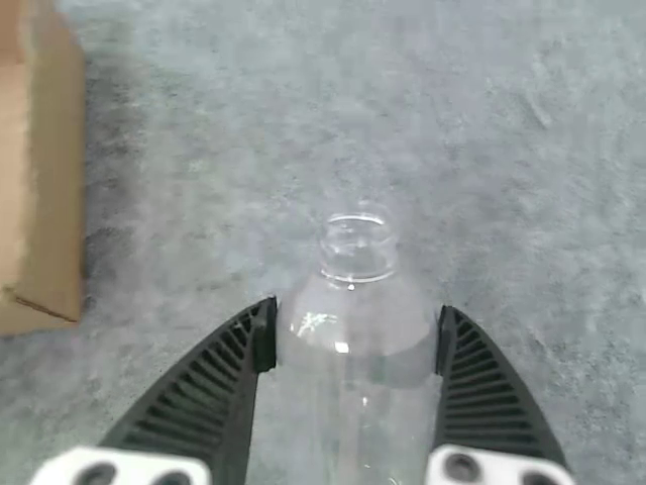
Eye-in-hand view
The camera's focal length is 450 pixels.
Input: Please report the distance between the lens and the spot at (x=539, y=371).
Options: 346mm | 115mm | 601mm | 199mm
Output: 199mm
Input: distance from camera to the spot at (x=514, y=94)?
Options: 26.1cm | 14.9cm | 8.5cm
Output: 26.1cm
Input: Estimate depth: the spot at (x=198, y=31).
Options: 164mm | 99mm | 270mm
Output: 270mm
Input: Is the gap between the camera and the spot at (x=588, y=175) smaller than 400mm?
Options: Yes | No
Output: Yes
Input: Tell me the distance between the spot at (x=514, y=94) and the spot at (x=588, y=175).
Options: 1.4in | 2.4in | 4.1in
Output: 2.4in
